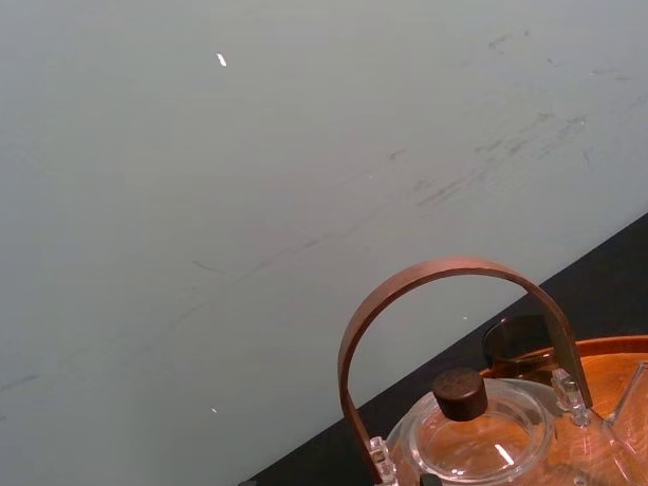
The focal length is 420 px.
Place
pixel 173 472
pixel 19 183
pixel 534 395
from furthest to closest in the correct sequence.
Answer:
1. pixel 173 472
2. pixel 19 183
3. pixel 534 395

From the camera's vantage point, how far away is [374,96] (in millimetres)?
399

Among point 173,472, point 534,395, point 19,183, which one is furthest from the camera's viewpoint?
point 173,472

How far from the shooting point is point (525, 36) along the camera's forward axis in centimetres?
42.5

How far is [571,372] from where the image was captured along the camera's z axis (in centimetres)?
22.9

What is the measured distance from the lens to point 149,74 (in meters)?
0.349

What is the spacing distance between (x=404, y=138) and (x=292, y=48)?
0.448 ft

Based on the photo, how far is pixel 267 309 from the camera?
16.53 inches

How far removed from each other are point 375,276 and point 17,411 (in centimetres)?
36.1

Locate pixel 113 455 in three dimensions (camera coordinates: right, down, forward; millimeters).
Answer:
(-210, 213, 417)

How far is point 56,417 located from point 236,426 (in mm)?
169

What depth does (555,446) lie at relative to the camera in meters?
0.191

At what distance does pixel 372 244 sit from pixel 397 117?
129mm

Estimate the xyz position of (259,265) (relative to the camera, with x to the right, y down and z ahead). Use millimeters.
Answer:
(-62, 22, 408)

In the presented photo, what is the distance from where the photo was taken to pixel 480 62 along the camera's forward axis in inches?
16.52

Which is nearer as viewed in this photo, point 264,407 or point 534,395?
point 534,395

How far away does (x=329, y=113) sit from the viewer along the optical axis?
392 mm

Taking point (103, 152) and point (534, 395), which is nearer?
point (534, 395)

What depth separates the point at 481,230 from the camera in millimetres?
462

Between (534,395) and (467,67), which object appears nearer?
(534,395)

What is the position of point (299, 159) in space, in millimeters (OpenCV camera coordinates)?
(-23, -79, 396)

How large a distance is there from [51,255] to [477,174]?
41.8 cm

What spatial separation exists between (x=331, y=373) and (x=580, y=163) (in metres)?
0.372
